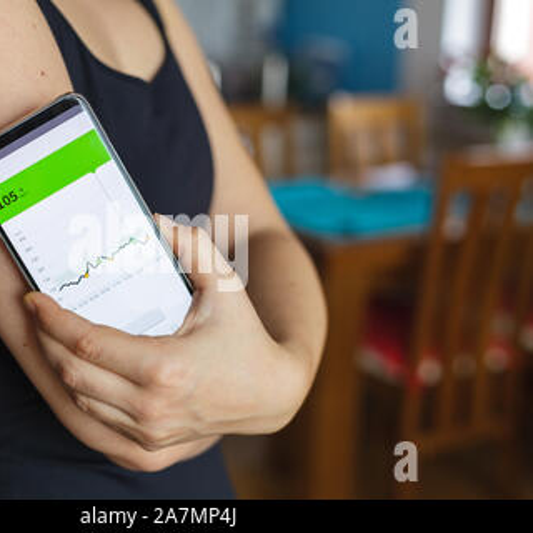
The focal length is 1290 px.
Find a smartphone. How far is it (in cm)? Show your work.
Position in the image: (79, 220)
Endpoints: (7, 129), (169, 333)
Apparent size = sqrt((169 - 7)^2 + (333 - 129)^2) = 260 px
True size: about 13.5 cm
Depth = focal length * true size / apparent size = 1290 * 13.5 / 260 = 67.0 cm
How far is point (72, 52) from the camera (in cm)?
70.1
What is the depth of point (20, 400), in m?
0.765
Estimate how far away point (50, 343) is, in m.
0.642
